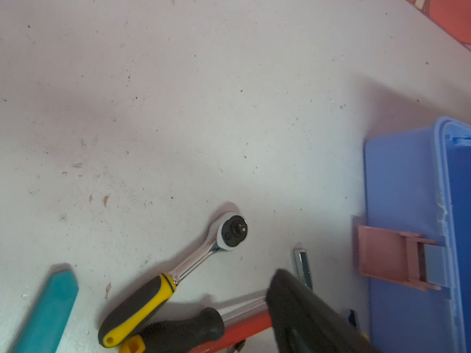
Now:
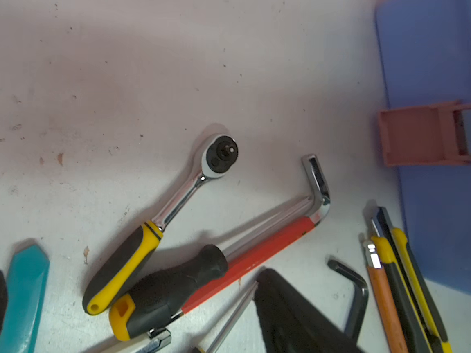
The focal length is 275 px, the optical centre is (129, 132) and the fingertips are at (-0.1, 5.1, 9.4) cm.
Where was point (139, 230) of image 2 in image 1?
[157, 280]
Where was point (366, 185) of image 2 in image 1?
[342, 287]
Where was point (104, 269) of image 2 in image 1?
[121, 307]
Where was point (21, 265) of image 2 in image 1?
[55, 286]
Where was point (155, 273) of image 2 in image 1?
[162, 322]
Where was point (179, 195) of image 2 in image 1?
[194, 257]
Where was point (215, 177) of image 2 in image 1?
[226, 249]
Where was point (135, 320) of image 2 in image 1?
out of view
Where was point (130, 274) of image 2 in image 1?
[144, 317]
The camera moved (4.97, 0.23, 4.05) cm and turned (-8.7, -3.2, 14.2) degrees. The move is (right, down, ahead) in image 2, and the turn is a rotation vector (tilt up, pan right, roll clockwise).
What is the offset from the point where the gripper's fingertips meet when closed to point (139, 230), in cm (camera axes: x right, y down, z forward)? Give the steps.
In image 1: (157, 280)
Lens distortion: small
Without the rotation = (157, 280) rotated by (8.7, 3.2, -14.2) degrees = (199, 219)
Disparity in x = 199 − 139 = 60 px
Pixels from centre = 199 − 129 = 70 px
Depth = (focal length × move right − pixels from centre × move ahead) ÷ disparity = (275 × 4.97 − 70 × 4.05) ÷ 60 = (1366.75 − 283.5) ÷ 60 = 1083.25 ÷ 60 = 18.1 cm
Right of the camera ≈ 0.6 cm
Down from the camera ≈ 6.1 cm
Offset = (right, down, depth) − fingertips = (0.6, 6.1, 18.1) − (-0.1, 5.1, 9.4) = (0.7, 1.0, 8.7) cm
Is that point where the fingertips would close? no
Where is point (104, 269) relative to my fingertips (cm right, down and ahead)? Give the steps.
In image 1: (121, 307)
Lens distortion: small
Without the rotation = (121, 307) rotated by (8.7, 3.2, -14.2) degrees = (171, 249)
Disparity in x = 171 − 104 = 67 px
Pixels from centre = 171 − 129 = 42 px
Depth = (focal length × move right − pixels from centre × move ahead) ÷ disparity = (275 × 4.97 − 42 × 4.05) ÷ 67 = (1366.75 − 170.1) ÷ 67 = 1196.65 ÷ 67 = 17.9 cm
Right of the camera ≈ -1.6 cm
Down from the camera ≈ 8.4 cm
Offset = (right, down, depth) − fingertips = (-1.6, 8.4, 17.9) − (-0.1, 5.1, 9.4) = (-1.5, 3.3, 8.5) cm
Is that point where the fingertips would close? no
